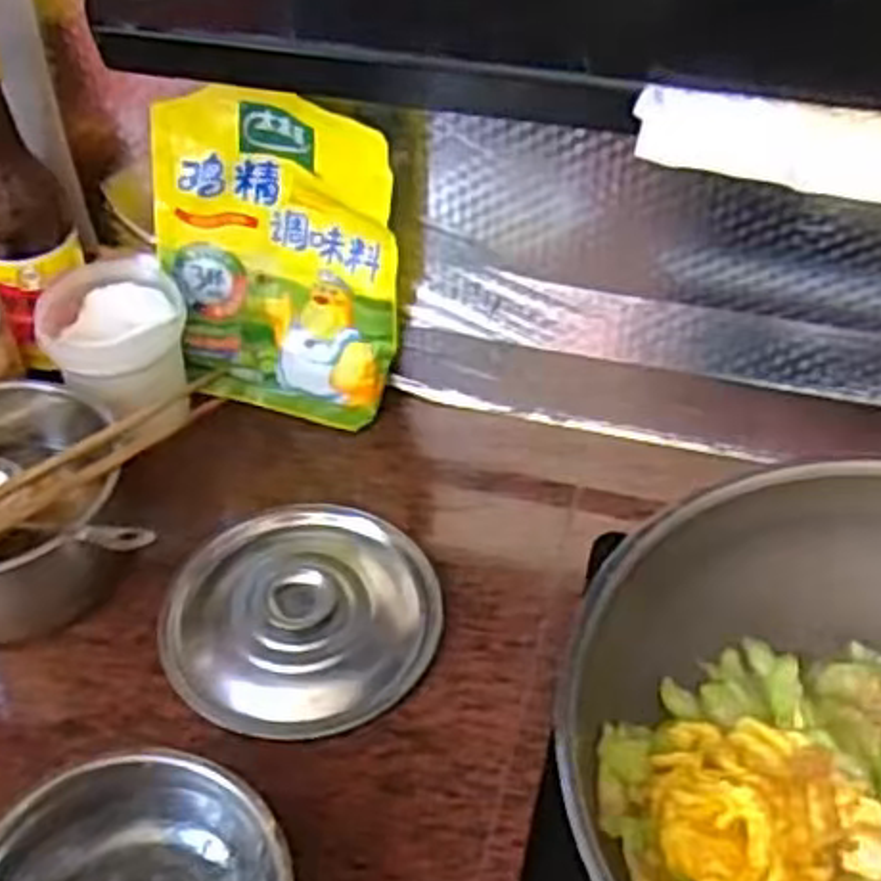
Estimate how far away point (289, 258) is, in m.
0.742
